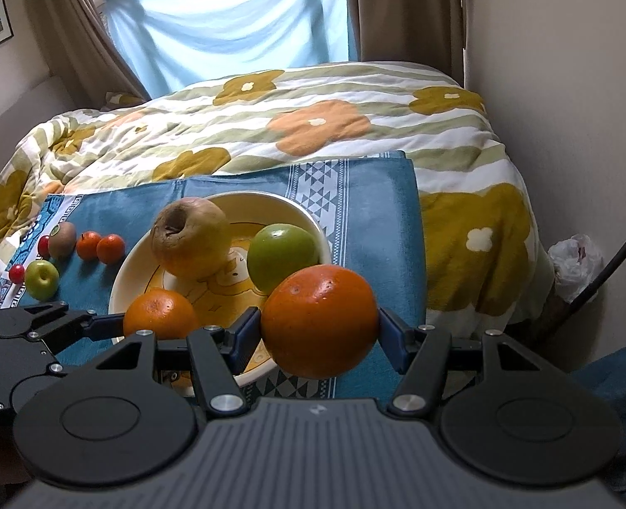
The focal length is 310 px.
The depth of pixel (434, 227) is 51.5 cm.
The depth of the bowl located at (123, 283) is 25.4 cm.
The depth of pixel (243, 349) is 10.6 cm.
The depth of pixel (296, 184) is 35.2 cm.
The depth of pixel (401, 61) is 109.1 cm.
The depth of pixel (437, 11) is 94.6 cm.
